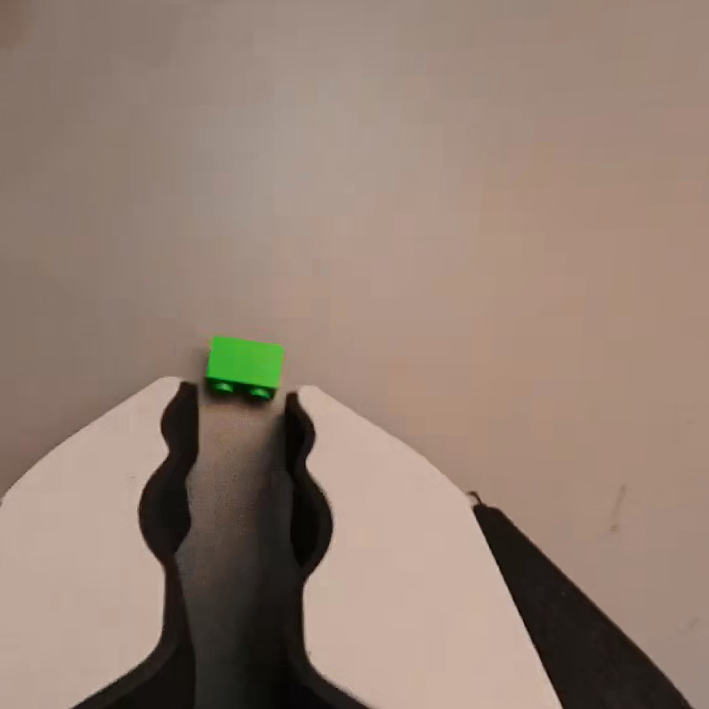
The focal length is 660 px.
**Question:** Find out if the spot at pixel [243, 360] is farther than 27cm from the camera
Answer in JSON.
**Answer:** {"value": false}

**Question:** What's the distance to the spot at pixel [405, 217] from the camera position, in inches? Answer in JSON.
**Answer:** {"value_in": 6.7}

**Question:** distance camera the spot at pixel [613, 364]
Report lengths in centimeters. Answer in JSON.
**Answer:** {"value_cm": 17.0}

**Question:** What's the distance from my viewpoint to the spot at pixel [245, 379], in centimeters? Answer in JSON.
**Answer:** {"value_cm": 13.9}

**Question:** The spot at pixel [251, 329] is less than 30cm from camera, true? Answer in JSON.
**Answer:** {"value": true}

